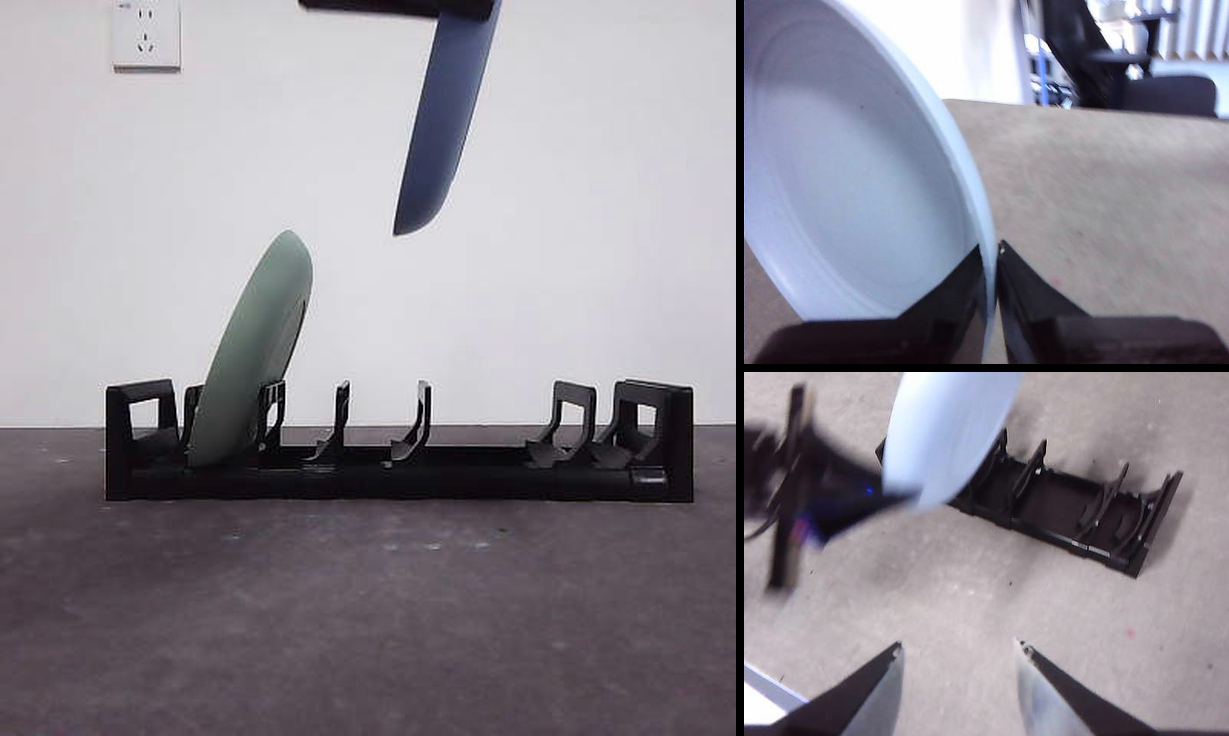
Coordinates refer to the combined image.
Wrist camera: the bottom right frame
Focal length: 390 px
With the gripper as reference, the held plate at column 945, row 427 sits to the left.
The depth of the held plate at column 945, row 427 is thirty-one centimetres.
